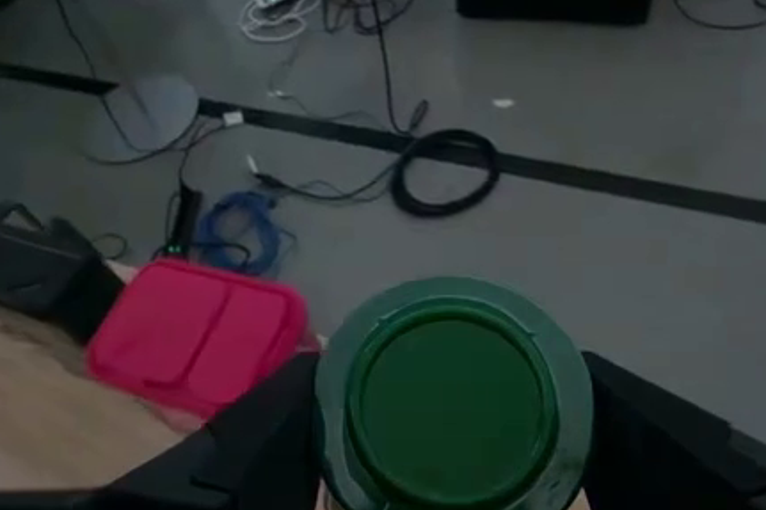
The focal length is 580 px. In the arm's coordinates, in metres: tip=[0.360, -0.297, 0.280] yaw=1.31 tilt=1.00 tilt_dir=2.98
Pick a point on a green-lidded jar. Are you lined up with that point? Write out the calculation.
Green-lidded jar: pixel (452, 404)
Spot straight below the gripper: (447, 375)
Offset right in the picture ≈ 0.002 m
Offset up in the picture ≈ -0.015 m
Picture right, in the arm's axes = (cos(yaw), sin(yaw)) = (cos(1.31), sin(1.31)) = (0.258, 0.966)
Picture up, in the arm's axes = (-sin(yaw), cos(yaw)) = (-0.966, 0.258)
Move = offset right × picture right + offset up × picture up = 0.002 × (0.258, 0.966) + (-0.015) × (-0.966, 0.258) = (0.015, -0.002) m
Target = tip + move = (0.360, -0.297) + (0.015, -0.002) = (0.375, -0.299) m
Length of the move = √(0.015² + (-0.002)²) = 0.015 m
Lined up (within 0.02 m)? 0.015 < 0.02, so yes
